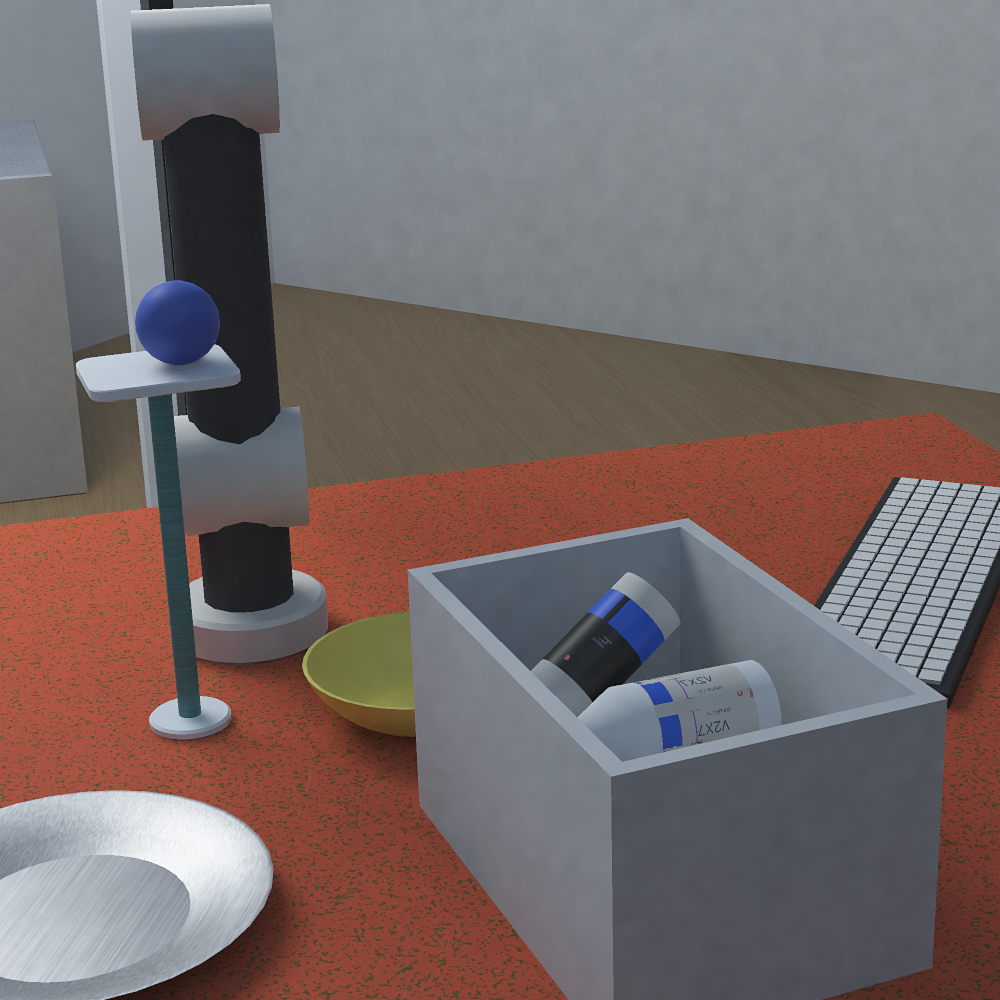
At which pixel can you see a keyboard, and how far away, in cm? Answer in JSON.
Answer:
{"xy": [922, 577], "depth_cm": 159.6}

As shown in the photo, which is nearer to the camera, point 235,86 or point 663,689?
point 663,689

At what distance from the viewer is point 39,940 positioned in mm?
1160

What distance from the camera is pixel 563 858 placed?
1.067m

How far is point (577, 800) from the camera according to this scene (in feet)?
3.391

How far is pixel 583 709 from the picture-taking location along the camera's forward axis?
3.924ft

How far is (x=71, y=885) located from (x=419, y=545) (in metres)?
0.592

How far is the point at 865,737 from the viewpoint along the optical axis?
104.1 cm

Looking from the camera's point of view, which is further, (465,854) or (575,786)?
(465,854)

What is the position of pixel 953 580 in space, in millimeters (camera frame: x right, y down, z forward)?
(368, 65, 1591)

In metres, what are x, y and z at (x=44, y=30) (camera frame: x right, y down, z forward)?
(-1.039, -1.071, 4.473)

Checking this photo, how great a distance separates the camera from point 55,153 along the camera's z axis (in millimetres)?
4566

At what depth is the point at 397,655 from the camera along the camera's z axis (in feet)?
4.867

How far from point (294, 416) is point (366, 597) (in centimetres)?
20.2

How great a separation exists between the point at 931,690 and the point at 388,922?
13.93 inches

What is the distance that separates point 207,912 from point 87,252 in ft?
12.202

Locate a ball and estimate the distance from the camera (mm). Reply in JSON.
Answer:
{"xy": [177, 322], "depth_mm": 1300}

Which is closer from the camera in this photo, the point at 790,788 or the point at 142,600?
the point at 790,788

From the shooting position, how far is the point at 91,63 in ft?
15.124
